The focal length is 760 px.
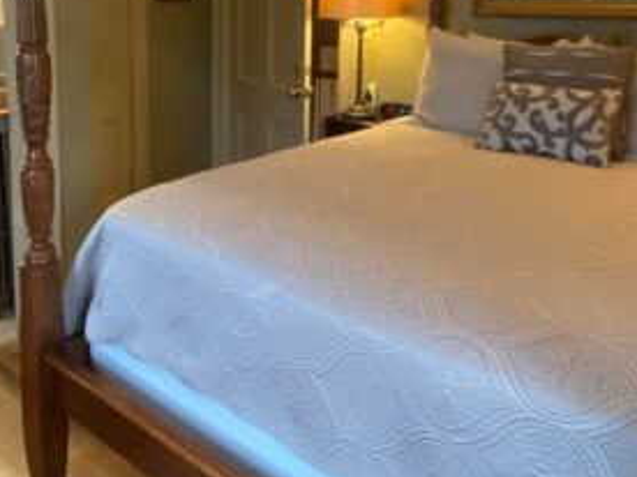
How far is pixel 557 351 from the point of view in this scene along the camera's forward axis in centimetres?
127

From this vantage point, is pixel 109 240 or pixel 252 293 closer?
pixel 252 293

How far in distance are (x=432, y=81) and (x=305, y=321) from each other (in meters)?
1.86

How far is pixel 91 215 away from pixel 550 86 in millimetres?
1811

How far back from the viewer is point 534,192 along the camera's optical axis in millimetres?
2148

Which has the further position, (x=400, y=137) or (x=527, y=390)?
(x=400, y=137)

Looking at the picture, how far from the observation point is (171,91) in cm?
433

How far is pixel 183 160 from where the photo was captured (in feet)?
14.8

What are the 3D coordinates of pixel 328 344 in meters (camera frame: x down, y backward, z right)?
(0.19, -1.42, 0.01)

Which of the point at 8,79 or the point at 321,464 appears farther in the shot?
the point at 8,79

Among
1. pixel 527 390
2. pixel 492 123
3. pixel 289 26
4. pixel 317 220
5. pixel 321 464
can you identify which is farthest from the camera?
pixel 289 26

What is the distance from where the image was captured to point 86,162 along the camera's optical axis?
2.93 metres

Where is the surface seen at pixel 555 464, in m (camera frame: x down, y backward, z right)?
(0.32, -1.19, 0.33)

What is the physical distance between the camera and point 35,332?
6.23ft

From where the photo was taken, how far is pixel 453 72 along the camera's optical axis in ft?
9.90

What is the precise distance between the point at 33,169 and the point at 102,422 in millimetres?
636

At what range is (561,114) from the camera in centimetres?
259

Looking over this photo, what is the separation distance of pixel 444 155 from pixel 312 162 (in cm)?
47

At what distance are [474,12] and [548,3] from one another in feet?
1.08

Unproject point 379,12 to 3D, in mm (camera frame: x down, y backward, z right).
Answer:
(-1042, -3466, 268)

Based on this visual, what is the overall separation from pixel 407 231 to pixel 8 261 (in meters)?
1.99

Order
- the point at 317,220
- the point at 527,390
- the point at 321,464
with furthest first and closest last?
the point at 317,220, the point at 321,464, the point at 527,390

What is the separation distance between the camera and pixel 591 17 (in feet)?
10.4
